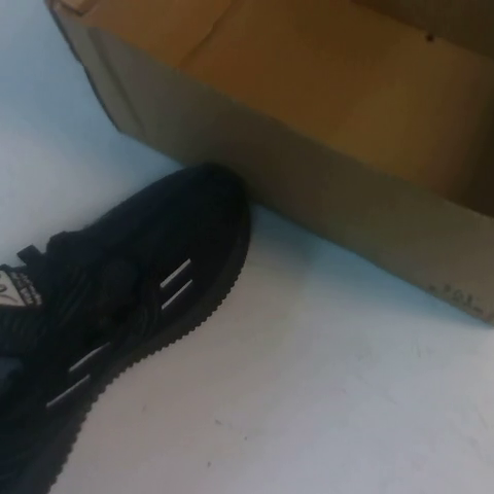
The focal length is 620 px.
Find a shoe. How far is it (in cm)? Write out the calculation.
Pixel: (125, 289)
Endpoints: (25, 249), (143, 358)
Apparent size = √((143 - 25)² + (358 - 249)²) = 161 px
True size ≈ 9.8 cm
Depth = focal length × true size / apparent size = 620 × 9.8 / 161 = 37.7 cm
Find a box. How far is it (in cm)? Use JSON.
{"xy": [340, 206], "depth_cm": 36.7}
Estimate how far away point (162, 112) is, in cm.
40.2
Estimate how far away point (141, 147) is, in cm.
46.8
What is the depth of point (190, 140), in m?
0.41
